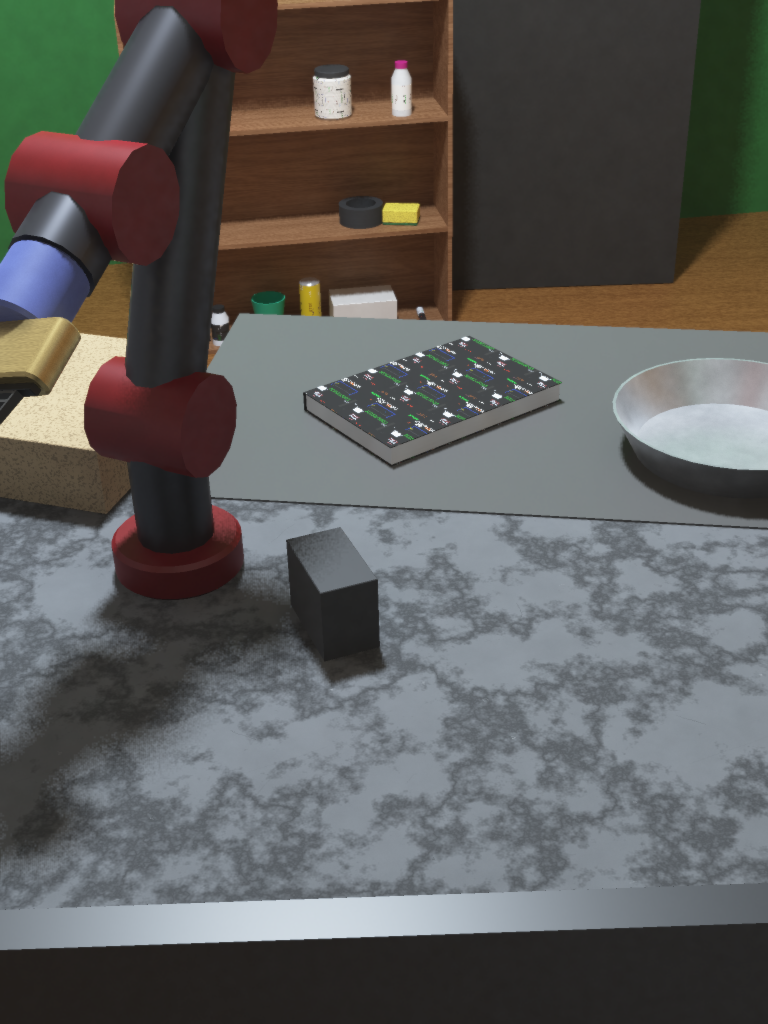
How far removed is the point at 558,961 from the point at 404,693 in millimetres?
505

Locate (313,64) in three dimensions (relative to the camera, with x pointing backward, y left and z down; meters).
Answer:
(-3.204, 0.172, -1.091)

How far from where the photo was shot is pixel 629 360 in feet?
4.962

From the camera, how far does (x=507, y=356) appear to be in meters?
1.478

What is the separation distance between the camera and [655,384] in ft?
4.564

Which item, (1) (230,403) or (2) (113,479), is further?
(2) (113,479)

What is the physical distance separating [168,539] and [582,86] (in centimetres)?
261.8

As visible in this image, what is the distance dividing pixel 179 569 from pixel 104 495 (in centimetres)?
16.9

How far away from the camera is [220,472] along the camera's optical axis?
1.316 metres

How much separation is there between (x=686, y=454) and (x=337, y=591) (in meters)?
0.462

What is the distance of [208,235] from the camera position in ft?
3.439

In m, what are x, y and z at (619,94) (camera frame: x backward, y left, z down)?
(-3.400, -0.609, -1.080)

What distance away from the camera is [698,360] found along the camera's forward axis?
1.406 m

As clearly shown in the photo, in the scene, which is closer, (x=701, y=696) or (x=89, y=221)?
(x=89, y=221)

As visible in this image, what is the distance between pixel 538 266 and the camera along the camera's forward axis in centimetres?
364.3

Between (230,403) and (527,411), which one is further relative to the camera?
(527,411)

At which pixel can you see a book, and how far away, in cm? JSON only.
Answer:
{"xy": [431, 399], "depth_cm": 139.2}

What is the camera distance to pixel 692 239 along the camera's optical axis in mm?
3972
